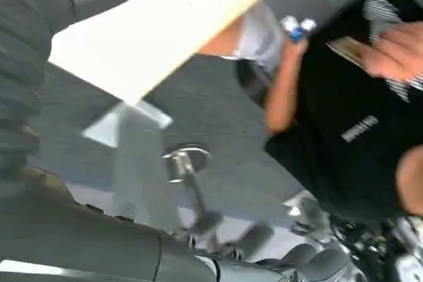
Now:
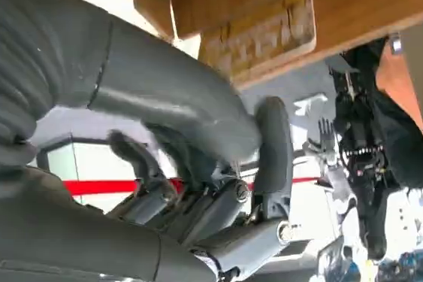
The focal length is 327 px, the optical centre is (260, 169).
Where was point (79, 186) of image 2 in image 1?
out of view
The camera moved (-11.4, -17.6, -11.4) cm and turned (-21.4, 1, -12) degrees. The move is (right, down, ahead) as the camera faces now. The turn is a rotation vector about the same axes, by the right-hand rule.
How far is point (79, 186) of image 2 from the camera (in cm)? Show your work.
In image 1: out of view, so can't triangulate
Depth by eye ≈ 98.7 cm
